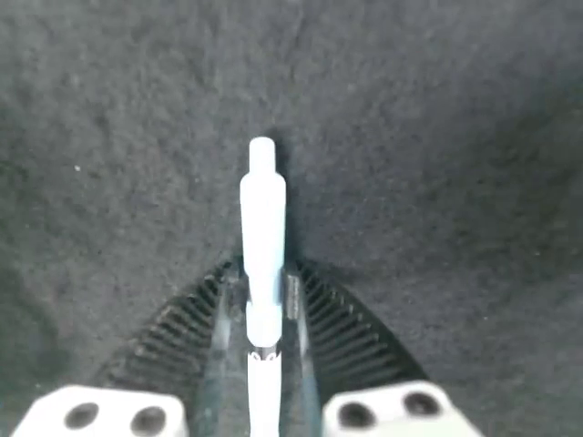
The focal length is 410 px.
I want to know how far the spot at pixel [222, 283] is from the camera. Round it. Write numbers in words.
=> eleven centimetres
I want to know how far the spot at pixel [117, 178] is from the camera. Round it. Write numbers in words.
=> eleven centimetres
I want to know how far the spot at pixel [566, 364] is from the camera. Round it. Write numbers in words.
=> fourteen centimetres
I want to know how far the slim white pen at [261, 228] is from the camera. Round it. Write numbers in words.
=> eleven centimetres
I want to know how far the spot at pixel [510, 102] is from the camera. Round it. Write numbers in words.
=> nine centimetres
